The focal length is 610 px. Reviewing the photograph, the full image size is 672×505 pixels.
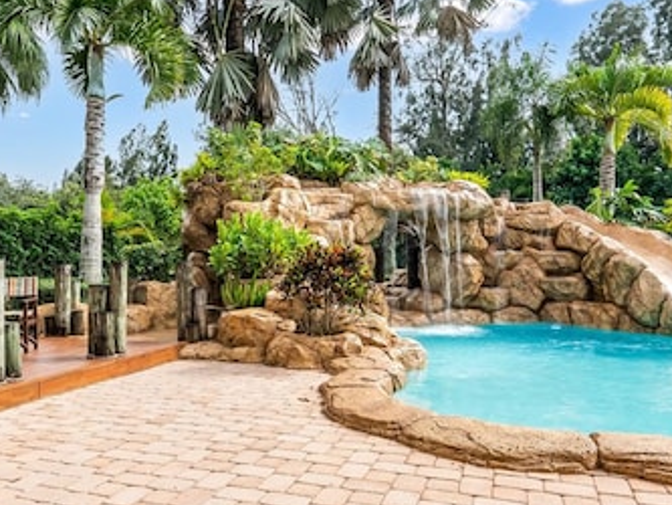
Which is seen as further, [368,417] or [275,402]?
[275,402]

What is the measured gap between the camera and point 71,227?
12.4 m

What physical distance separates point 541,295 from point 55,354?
10.1 m

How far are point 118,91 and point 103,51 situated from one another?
28.3 inches

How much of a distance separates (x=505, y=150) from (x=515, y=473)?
17.1 metres

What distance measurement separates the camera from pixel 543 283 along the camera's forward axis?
13.3m

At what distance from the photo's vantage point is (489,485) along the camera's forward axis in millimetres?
3373

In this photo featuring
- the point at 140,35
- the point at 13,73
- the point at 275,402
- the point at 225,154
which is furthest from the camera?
the point at 13,73

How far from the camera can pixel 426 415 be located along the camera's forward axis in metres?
4.26

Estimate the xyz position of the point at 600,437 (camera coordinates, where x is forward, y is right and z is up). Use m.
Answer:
(3.84, 1.58, -1.12)

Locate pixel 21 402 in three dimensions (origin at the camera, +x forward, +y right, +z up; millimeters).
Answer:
(4896, -2677, -1278)

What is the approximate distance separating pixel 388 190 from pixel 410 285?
319cm

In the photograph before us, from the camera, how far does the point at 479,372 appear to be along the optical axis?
26.0ft

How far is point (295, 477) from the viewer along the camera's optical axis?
3380mm

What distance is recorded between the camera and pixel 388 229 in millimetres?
13904

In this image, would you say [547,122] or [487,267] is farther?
[547,122]

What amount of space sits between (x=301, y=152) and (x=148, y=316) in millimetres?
5074

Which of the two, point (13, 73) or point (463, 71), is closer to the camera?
point (13, 73)

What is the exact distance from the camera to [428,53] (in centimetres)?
2711

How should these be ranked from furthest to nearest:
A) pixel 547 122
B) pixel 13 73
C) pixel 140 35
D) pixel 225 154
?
pixel 547 122 > pixel 13 73 > pixel 225 154 > pixel 140 35

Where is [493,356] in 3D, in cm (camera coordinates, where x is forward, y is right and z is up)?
(922, 228, -154)

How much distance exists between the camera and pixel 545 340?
11041 millimetres

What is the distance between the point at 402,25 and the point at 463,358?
427 inches
